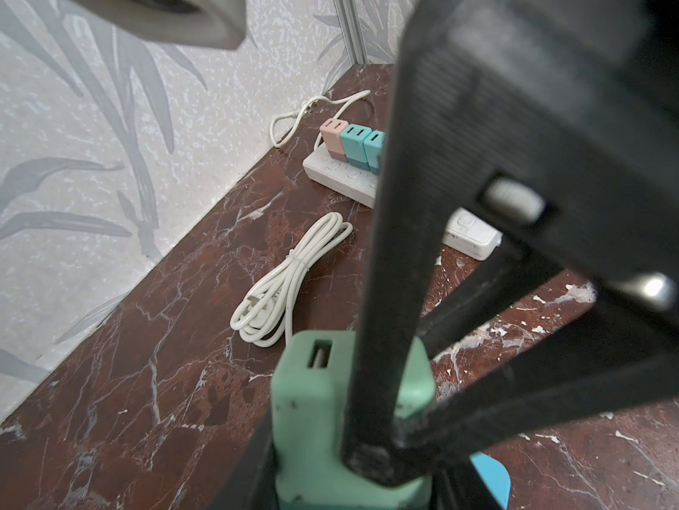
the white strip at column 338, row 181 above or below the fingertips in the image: above
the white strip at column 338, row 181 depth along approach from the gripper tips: 13.3 in
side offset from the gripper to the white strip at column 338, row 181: left by 1.1 in
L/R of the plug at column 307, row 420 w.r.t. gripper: left
